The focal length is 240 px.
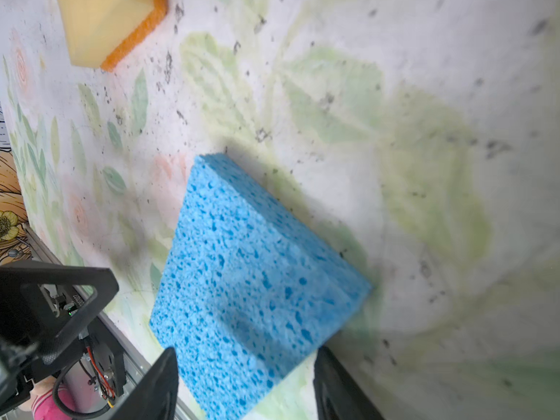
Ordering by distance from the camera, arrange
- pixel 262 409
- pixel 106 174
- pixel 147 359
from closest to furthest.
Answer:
pixel 262 409
pixel 106 174
pixel 147 359

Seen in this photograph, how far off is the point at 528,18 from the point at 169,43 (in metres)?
0.12

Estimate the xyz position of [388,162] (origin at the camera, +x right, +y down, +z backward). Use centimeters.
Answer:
(3.0, -1.2, -7.5)

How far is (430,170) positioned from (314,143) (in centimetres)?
3.3

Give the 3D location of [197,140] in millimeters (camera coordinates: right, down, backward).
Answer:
(-41, -31, -114)

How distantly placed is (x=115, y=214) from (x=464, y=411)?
0.22 meters

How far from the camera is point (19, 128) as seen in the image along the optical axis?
0.30 metres

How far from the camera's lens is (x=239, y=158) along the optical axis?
4.05 inches

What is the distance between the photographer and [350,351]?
9.2 centimetres

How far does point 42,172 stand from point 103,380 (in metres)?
0.25

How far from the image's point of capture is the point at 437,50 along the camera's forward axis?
6.6cm

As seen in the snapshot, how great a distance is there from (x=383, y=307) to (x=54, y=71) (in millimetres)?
292

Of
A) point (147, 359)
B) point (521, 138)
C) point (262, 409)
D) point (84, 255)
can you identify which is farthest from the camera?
point (84, 255)

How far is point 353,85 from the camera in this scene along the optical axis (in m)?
0.08

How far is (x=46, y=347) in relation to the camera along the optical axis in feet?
0.44

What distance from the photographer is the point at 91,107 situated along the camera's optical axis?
0.547 feet

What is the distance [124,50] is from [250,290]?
0.14m

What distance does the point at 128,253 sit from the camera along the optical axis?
18.0 cm

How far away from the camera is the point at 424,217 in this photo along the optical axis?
2.88 inches

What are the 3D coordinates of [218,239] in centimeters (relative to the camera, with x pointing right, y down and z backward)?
(-2.5, 1.1, -9.6)

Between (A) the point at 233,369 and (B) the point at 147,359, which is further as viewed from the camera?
(B) the point at 147,359

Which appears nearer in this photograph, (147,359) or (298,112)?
(298,112)

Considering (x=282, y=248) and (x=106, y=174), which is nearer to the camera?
(x=282, y=248)
